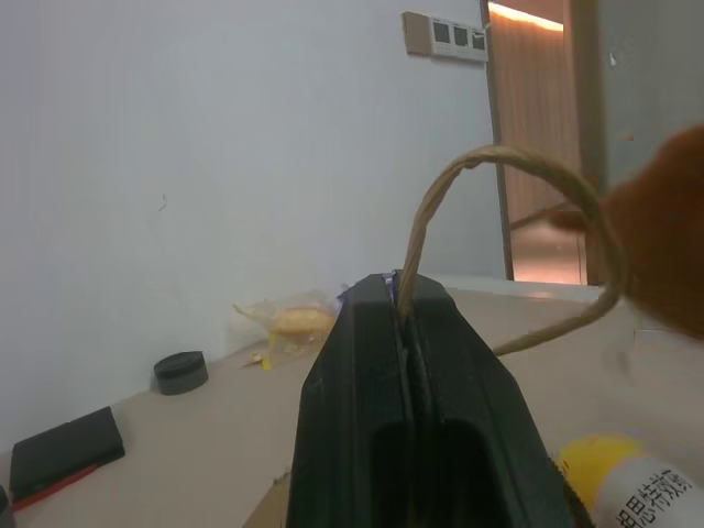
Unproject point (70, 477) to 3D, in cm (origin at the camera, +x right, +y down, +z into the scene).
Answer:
(-29.5, 22.5, 44.4)

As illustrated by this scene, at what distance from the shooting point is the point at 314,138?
0.824 metres

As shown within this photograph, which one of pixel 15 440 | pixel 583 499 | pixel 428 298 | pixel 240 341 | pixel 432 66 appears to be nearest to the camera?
pixel 428 298

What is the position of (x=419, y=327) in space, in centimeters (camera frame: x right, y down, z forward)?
(1.1, 1.0, 7.0)

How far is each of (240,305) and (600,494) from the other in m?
0.590

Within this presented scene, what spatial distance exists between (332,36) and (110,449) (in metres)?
0.781

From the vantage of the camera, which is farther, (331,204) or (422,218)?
(331,204)

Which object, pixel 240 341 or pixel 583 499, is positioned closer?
pixel 583 499

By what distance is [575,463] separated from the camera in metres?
0.269

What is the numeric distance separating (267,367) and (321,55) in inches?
23.23

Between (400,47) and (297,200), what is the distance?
458 millimetres

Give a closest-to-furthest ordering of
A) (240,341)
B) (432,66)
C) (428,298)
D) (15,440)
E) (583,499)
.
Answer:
(428,298)
(583,499)
(15,440)
(240,341)
(432,66)

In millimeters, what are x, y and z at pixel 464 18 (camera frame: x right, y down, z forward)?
(282, -621, 1084)

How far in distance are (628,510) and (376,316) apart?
0.261m

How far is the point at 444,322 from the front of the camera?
2.82 inches

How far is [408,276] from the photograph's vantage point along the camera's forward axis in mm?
80

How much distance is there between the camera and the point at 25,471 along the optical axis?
0.456 metres

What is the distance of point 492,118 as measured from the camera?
48.04 inches

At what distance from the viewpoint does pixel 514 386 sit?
0.208ft

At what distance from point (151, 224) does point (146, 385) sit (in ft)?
0.780

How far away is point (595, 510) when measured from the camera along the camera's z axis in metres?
0.254

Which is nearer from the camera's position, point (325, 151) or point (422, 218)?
point (422, 218)

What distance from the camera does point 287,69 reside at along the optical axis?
0.785 metres
